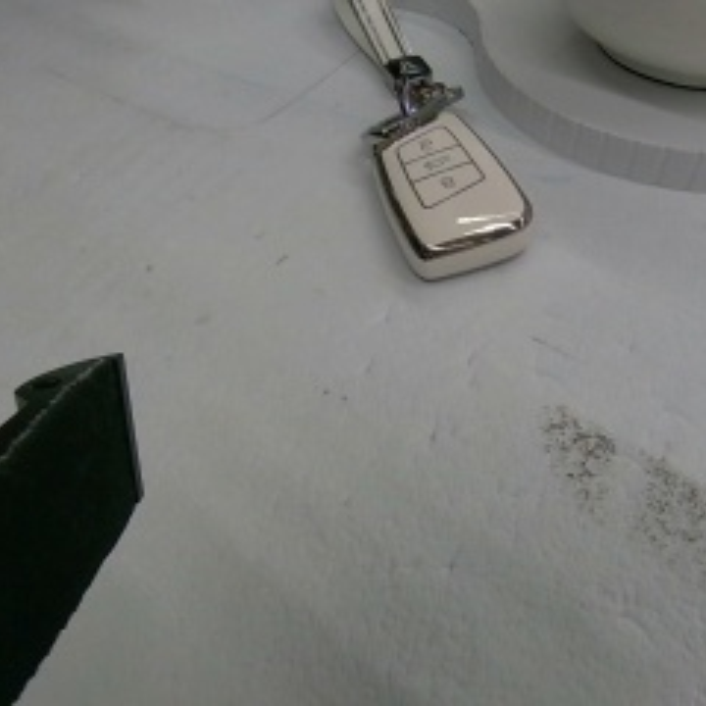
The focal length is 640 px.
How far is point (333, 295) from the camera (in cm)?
19.7
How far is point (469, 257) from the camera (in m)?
0.190
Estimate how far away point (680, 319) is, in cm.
18.2
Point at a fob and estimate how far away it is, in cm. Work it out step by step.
Position in the image: (454, 201)
Edge pixels: (393, 221), (506, 171)
Apparent span = √((506 - 393)² + (221 - 171)²) = 124 px
Actual span ≈ 3.9 cm
Depth = focal length · actual span / apparent span = 640 · 3.9 / 124 = 20.1 cm
